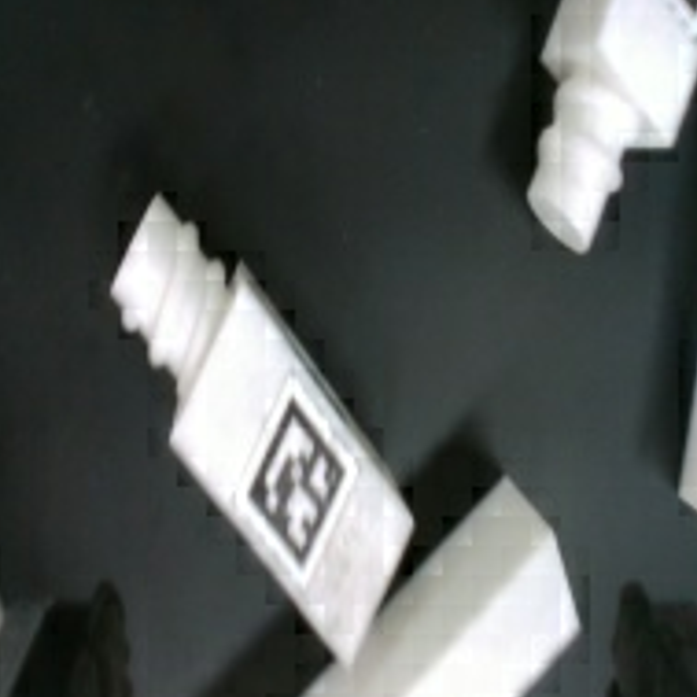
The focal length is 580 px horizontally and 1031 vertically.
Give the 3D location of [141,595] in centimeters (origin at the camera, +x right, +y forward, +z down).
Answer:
(-6.5, 18.3, 4.4)

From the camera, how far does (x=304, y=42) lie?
0.582ft

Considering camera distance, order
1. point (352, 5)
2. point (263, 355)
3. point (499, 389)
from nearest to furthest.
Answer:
point (263, 355) < point (352, 5) < point (499, 389)

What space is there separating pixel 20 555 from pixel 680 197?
228 mm

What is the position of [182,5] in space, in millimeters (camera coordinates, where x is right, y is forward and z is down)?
(-49, 169, -57)

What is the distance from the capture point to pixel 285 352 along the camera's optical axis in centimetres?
15.5

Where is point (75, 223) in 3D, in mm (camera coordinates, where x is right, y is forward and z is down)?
(-80, 169, -21)

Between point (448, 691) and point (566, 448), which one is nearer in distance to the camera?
point (448, 691)

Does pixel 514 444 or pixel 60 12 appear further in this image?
pixel 514 444

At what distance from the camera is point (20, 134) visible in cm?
16.4

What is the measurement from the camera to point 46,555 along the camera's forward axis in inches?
6.93

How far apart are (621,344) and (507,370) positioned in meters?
0.043

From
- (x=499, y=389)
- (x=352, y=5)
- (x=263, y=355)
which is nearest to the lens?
(x=263, y=355)

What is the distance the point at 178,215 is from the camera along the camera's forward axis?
0.573 feet

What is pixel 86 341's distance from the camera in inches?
6.80

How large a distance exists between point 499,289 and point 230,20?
10.0cm

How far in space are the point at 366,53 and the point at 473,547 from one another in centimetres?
9.5

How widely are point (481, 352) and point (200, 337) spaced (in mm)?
95

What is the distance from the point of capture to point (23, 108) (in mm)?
164

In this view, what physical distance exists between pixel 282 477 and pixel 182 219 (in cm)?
5.6

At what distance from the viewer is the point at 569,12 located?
18.2cm

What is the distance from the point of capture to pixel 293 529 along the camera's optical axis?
15.9 centimetres
